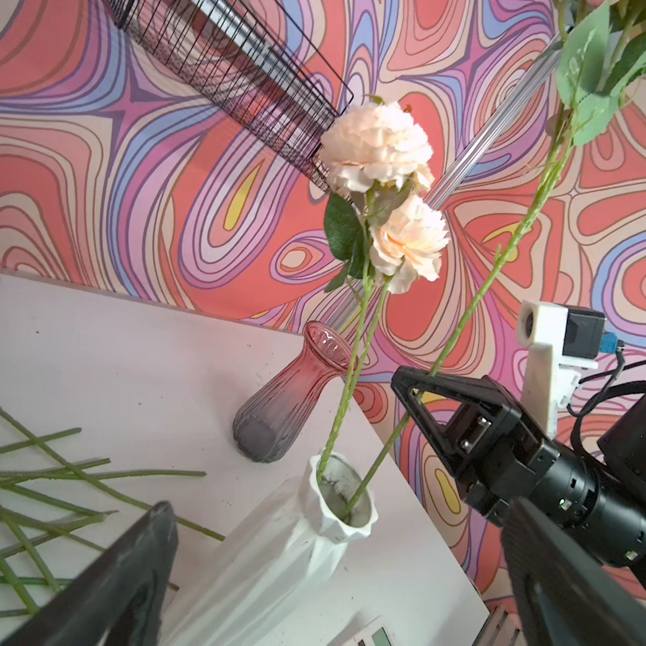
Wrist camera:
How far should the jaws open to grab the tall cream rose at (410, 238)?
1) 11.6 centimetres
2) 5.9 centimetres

2

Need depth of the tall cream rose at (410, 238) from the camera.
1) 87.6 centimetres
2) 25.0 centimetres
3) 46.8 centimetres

2

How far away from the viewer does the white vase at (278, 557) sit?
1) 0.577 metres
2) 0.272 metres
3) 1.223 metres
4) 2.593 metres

2

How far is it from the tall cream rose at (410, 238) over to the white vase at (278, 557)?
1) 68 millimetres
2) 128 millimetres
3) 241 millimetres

3

